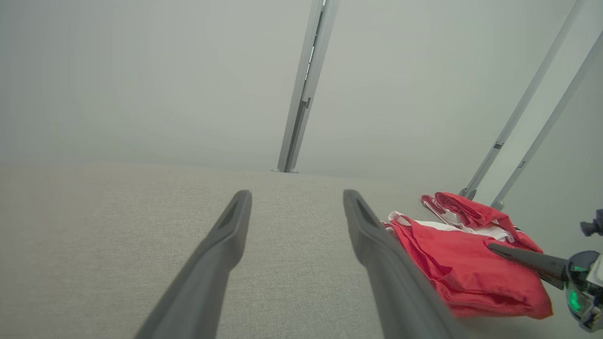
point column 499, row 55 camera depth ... 84.3 cm.
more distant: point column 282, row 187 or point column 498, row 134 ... Point column 498, row 134.
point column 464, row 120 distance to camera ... 93.6 cm.
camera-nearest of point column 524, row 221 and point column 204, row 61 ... Point column 204, row 61.
